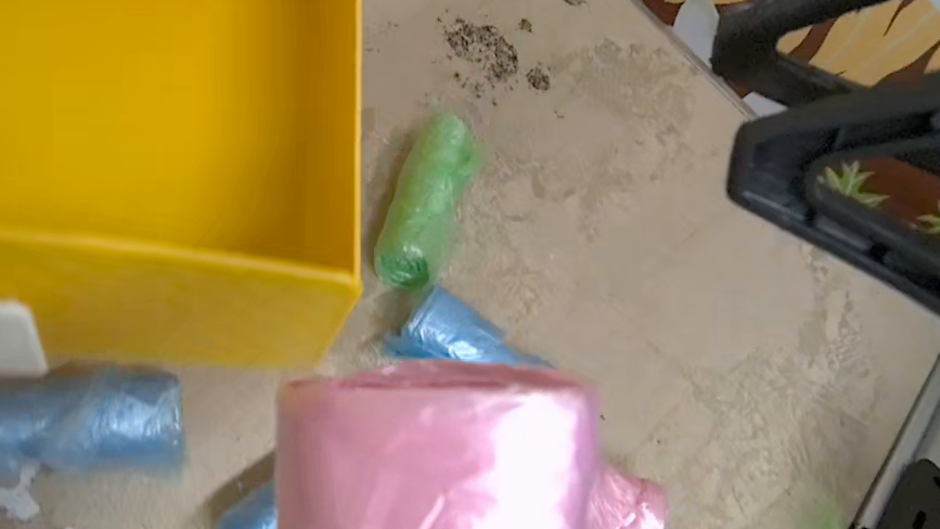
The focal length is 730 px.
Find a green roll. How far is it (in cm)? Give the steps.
Location: (438, 173)
Edge pixels: (398, 286), (458, 118)
Span in pixels = sqrt((458 - 398)**2 + (286 - 118)**2) = 178 px
True span ~ 10.5 cm
Distance = focal length * true span / span in pixels = 730 * 10.5 / 178 = 43.1 cm
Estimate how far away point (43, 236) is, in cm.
15.0
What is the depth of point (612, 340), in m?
0.447
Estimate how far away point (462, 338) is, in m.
0.375
